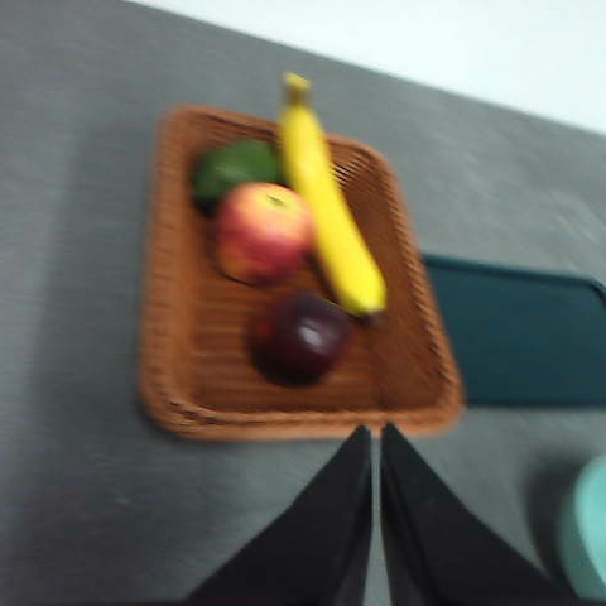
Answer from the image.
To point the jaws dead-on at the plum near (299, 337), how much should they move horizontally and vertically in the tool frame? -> left by 0.048 meters / down by 0.071 meters
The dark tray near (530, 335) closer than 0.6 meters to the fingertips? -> yes
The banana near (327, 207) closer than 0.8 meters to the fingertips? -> yes
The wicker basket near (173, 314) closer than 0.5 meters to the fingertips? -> yes
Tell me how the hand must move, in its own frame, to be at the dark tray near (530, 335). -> right by 0.144 meters / down by 0.145 meters / forward by 0.389 meters
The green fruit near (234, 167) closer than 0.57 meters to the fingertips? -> yes
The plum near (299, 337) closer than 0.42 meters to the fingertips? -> yes
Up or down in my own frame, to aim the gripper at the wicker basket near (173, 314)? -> down
